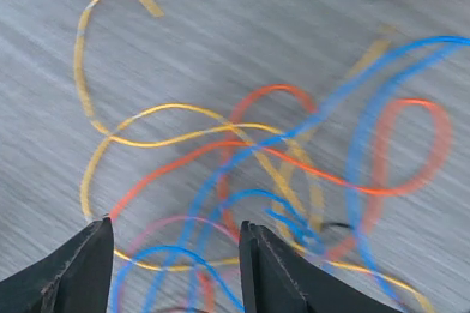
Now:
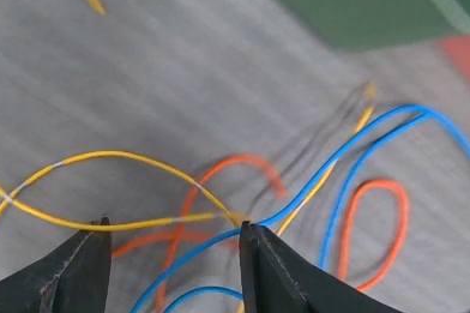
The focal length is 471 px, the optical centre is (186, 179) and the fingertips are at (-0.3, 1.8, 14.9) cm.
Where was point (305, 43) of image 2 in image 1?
out of view
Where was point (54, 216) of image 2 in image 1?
[142, 144]
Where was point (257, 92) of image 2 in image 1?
[298, 35]
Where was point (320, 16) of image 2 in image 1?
out of view
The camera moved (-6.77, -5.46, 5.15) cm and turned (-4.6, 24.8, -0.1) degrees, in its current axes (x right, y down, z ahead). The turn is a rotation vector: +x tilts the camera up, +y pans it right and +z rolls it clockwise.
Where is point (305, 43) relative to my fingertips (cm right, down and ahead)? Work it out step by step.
Same point in image 1: out of view, so can't triangulate
Estimated depth ≈ 16.7 cm
Right of the camera = (x - centre x) × depth / focal length = (305 - 186) × 16.7 / 471 = 4.2 cm
Down from the camera = (y - centre y) × depth / focal length = (43 - 179) × 16.7 / 471 = -4.8 cm
From the fingertips = (right, down, depth) - fingertips = (4.2, -4.8, 16.7) - (-0.3, 1.8, 14.9) = (4.5, -6.6, 1.8) cm
If I closed now, would that point be between the fingertips? no
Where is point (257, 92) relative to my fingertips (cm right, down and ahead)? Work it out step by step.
Same point in image 1: (298, 35)
Lens distortion: small
Corrected for the turn = (298, 35) rotated by (4.6, -24.8, 0.1) degrees = (91, -7)
Shift in x = 91 - 257 = -166 px
Pixels from centre = 91 - 186 = -95 px
Depth = (focal length × move right - pixels from centre × move ahead) / shift = (471 × (-6.77) - (-95) × 5.15) / (-166) = (-3188.67 - (-489.25)) / (-166) = -2699.42 / (-166) = 16.3 cm
Right of the camera = (x - centre x) × depth / focal length = (257 - 186) × 16.3 / 471 = 2.5 cm
Down from the camera = (y - centre y) × depth / focal length = (92 - 179) × 16.3 / 471 = -3.0 cm
From the fingertips = (right, down, depth) - fingertips = (2.5, -3.0, 16.3) - (-0.3, 1.8, 14.9) = (2.8, -4.8, 1.4) cm
If I closed now, would that point be between the fingertips? no
